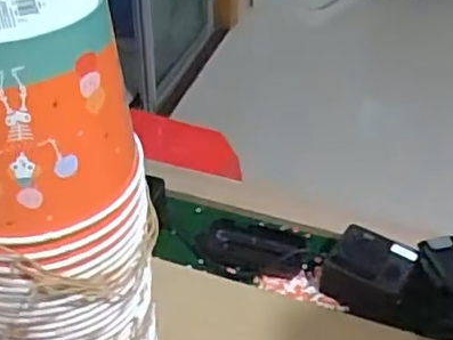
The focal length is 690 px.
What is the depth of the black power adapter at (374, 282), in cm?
71.3
